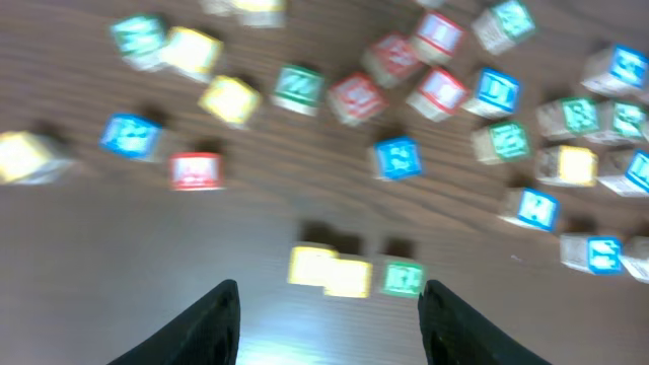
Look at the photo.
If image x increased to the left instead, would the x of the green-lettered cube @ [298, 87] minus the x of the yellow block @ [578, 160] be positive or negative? positive
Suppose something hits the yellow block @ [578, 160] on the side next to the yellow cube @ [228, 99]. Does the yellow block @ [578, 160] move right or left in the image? right
